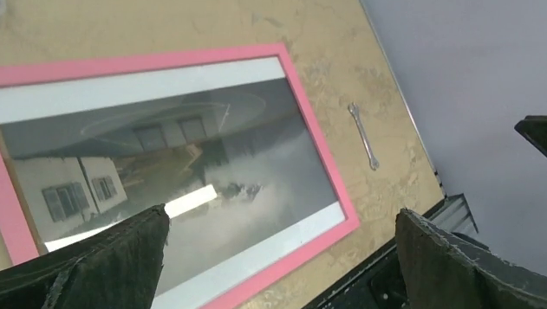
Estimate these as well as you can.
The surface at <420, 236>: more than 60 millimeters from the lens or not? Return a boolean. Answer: true
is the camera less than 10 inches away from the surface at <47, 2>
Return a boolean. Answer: false
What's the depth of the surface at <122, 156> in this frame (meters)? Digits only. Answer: 0.44
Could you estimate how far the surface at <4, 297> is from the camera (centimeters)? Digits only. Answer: 7
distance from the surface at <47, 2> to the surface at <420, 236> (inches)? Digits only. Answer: 20
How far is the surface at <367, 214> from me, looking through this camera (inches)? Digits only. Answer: 26
